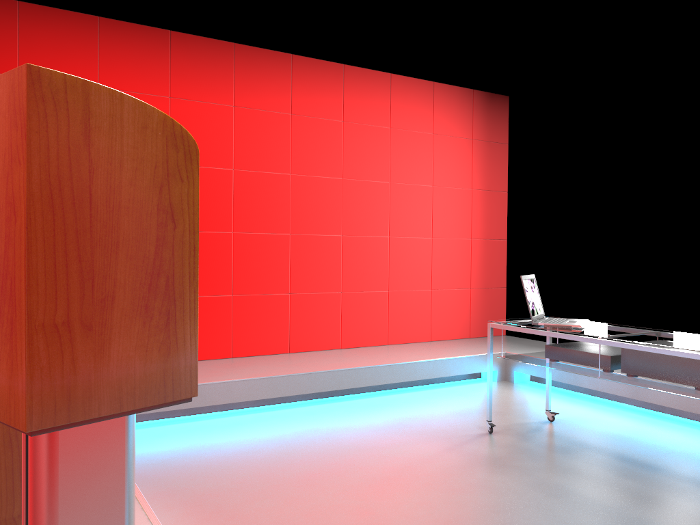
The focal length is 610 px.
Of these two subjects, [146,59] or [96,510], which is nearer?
[96,510]

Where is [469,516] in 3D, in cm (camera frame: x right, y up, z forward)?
(50, -106, 253)

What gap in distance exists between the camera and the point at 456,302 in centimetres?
600

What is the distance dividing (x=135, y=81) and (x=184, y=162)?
4.01 m

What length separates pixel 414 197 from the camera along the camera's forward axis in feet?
18.8

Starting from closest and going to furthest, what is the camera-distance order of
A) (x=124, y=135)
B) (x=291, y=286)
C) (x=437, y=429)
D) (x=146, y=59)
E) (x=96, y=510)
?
1. (x=124, y=135)
2. (x=96, y=510)
3. (x=437, y=429)
4. (x=146, y=59)
5. (x=291, y=286)

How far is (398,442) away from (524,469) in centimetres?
75

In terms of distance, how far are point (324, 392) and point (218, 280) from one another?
1202 millimetres

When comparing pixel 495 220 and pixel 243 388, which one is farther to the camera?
pixel 495 220

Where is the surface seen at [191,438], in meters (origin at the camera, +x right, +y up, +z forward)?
(-0.93, -1.03, 3.55)

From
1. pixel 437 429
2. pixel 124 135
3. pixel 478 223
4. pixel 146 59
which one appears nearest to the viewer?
pixel 124 135

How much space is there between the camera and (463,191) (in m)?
6.03

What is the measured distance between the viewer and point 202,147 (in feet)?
15.3

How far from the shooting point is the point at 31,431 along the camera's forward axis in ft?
2.20

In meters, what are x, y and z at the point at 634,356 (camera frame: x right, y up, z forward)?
(1.43, -0.47, 3.04)

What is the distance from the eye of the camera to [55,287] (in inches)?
27.0

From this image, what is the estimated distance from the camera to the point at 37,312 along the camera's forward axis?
0.67 m

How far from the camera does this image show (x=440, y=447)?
3.43 meters

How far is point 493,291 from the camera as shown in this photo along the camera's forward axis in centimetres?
626

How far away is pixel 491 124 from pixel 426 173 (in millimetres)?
1002

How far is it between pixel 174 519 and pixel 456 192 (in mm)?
4297

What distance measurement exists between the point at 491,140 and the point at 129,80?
3.55 metres

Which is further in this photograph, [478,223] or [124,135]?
[478,223]
